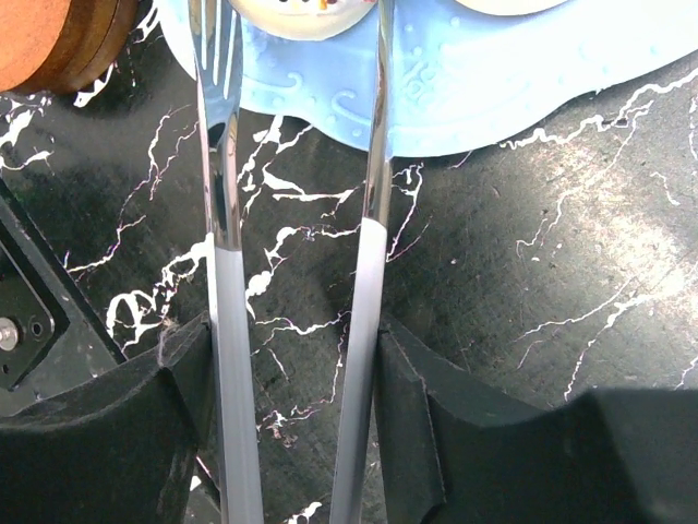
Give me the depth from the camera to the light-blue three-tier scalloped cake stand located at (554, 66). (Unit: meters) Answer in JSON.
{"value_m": 0.160}
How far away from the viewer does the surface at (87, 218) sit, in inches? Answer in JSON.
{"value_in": 9.7}
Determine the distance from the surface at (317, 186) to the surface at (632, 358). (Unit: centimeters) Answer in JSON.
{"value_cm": 13.5}
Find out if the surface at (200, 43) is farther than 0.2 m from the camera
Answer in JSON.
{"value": false}
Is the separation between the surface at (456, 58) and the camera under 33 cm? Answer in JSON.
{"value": true}
